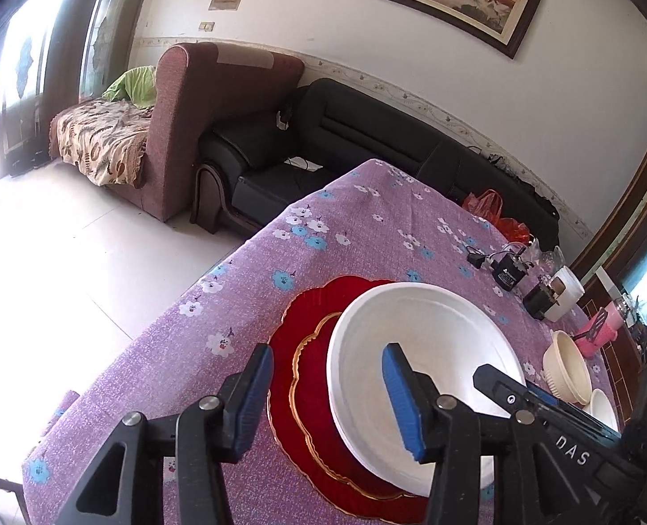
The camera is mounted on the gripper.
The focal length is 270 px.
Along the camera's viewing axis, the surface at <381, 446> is 0.116 meters out.
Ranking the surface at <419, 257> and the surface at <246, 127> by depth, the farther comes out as the surface at <246, 127>.
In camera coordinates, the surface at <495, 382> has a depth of 0.135 meters.
